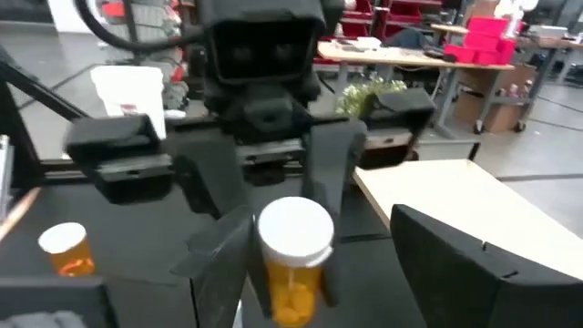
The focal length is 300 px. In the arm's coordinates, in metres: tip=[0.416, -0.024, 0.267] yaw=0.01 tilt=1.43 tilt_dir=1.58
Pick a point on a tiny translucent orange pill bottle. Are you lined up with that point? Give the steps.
Tiny translucent orange pill bottle: pixel (294, 224)
Spot straight below the gripper: (321, 215)
Gap right in the image ≈ -0.010 m
Gap up in the image ≈ -0.005 m
Image right, in the arm's axes = (cos(yaw), sin(yaw)) = (cos(0.01), sin(0.01)) = (1.000, 0.010)
Image up, in the arm's axes = (-sin(yaw), cos(yaw)) = (-0.010, 1.000)
Move = gap right × image right + gap up × image up = -0.010 × (1.000, 0.010) + (-0.005) × (-0.010, 1.000) = (-0.010, -0.005) m
Target = tip + move = (0.416, -0.024) + (-0.010, -0.005) = (0.406, -0.029) m
Distance to move = √((-0.010)² + (-0.005)²) = 0.011 m
Lined up (within 0.02 m)? 0.011 < 0.02, so yes
